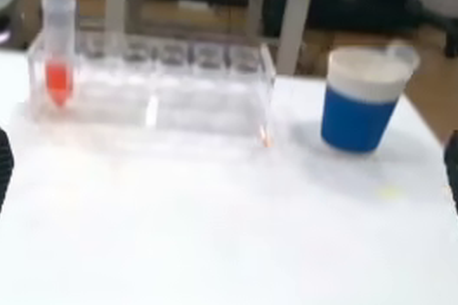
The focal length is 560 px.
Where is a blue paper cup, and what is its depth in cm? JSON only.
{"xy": [370, 75], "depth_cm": 55.8}
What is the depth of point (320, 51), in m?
2.957
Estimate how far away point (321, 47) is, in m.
3.013
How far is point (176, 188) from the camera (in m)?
0.501
